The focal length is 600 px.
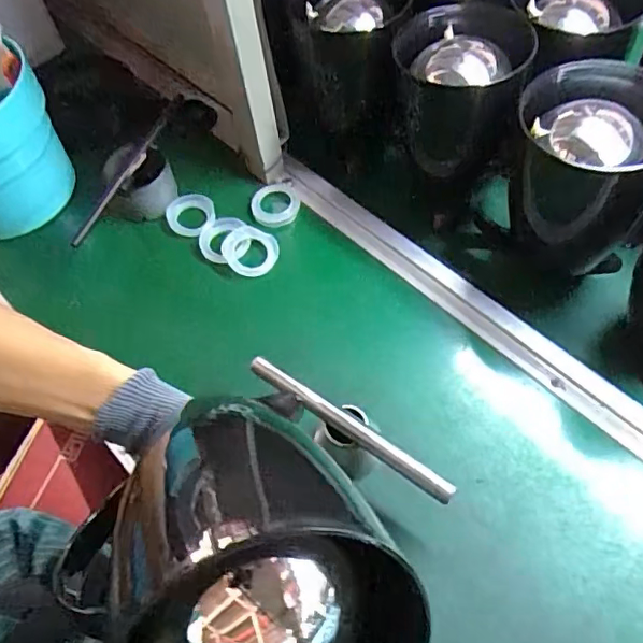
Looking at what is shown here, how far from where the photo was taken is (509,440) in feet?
1.794

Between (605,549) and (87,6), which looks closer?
(605,549)

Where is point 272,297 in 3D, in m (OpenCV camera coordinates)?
(-0.057, -0.028, 0.703)

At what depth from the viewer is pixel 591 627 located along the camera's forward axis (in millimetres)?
472

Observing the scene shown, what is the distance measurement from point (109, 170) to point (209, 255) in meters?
0.202

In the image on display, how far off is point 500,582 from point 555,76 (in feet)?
1.404

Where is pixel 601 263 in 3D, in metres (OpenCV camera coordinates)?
(0.288, -0.059, 0.619)

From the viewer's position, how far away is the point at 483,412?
56.1 centimetres

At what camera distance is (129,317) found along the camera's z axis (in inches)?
29.65

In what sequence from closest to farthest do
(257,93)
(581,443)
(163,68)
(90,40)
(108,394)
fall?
(108,394) < (581,443) < (257,93) < (163,68) < (90,40)

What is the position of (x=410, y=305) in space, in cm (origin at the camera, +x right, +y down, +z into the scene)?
(9.3, -1.6, 63.0)

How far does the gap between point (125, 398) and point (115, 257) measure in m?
0.380

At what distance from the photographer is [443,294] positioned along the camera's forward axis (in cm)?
62.5

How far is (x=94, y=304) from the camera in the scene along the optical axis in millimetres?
753

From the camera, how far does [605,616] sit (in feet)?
1.554

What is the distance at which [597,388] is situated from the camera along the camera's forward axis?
560mm

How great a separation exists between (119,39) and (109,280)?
380 mm

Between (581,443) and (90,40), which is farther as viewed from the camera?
(90,40)

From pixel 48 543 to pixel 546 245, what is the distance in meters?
0.556

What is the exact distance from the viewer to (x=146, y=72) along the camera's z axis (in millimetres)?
875

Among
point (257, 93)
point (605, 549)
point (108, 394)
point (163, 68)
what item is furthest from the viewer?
point (163, 68)

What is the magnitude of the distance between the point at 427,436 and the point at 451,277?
175mm

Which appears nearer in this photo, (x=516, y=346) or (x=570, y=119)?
(x=570, y=119)
